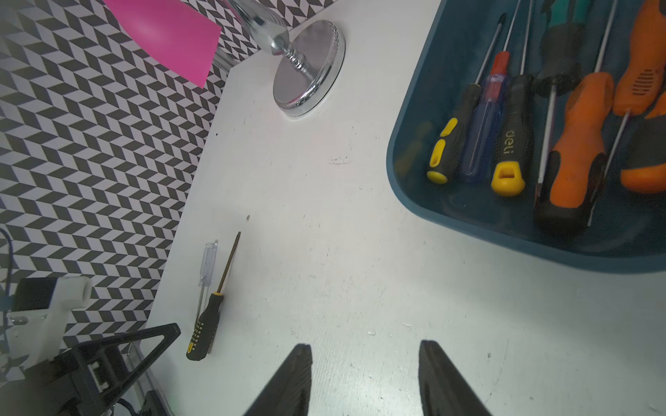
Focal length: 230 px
1. Estimate the distance between the camera and point <312, 218>.
A: 186 millimeters
B: 292 millimeters
B
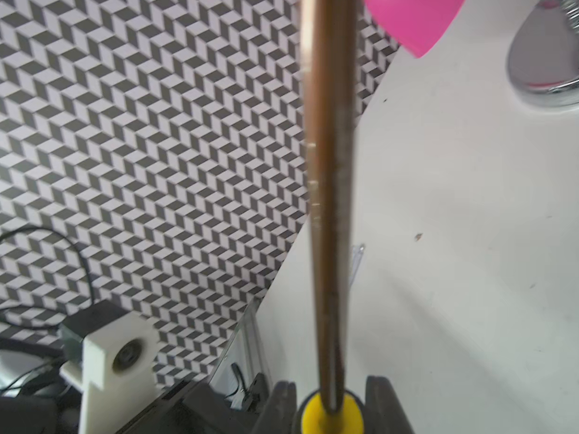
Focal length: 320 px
2. Estimate the distance between the camera and point <110, 152>.
A: 1089 millimeters
B: 277 millimeters
C: 550 millimeters
D: 2158 millimeters
C
